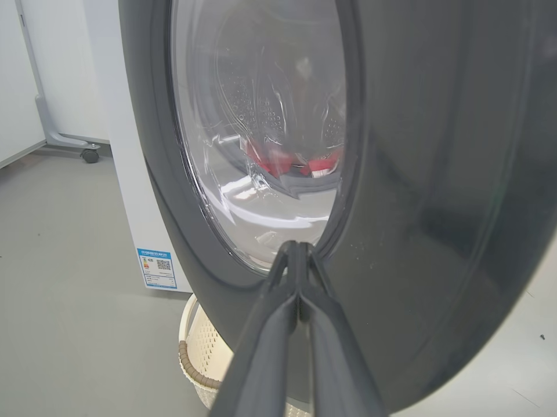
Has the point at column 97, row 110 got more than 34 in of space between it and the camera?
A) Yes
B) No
A

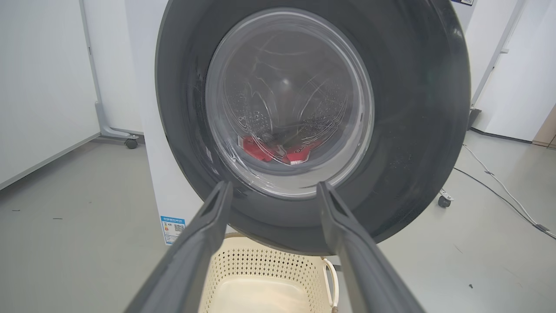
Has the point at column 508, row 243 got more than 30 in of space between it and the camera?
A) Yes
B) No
A

